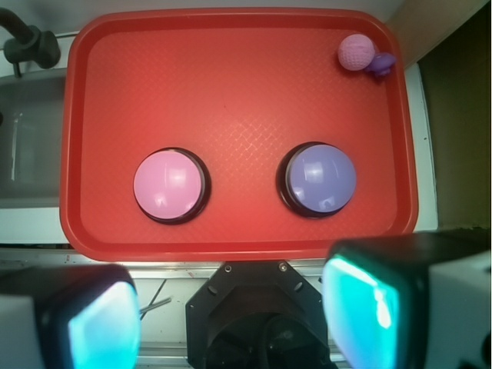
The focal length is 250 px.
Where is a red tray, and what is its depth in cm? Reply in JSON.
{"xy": [231, 84], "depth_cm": 31.4}
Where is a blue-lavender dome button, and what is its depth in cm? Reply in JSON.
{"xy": [320, 178], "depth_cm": 26.8}
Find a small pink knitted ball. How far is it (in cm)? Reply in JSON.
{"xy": [357, 51], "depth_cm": 28.7}
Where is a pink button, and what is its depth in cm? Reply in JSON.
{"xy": [169, 185], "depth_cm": 26.3}
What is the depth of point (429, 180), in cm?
31.6
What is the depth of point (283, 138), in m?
0.308
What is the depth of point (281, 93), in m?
0.314
